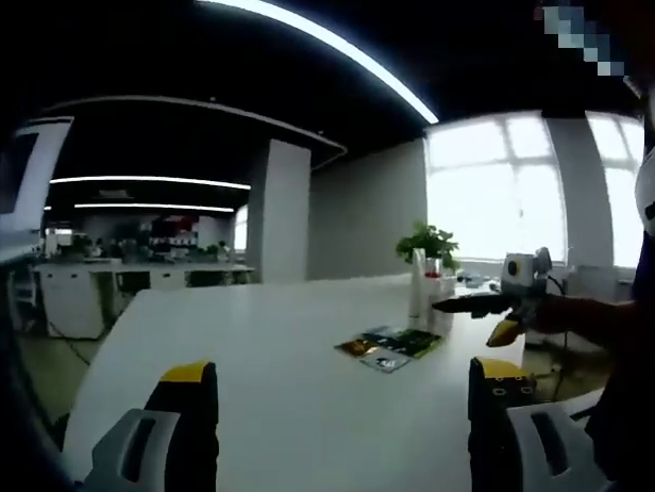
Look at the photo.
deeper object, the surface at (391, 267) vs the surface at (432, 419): The surface at (391, 267).
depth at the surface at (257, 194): 3.2 m.
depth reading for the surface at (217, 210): 5.0 m.
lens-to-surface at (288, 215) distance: 3.2 m.
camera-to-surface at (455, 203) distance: 2.4 m.
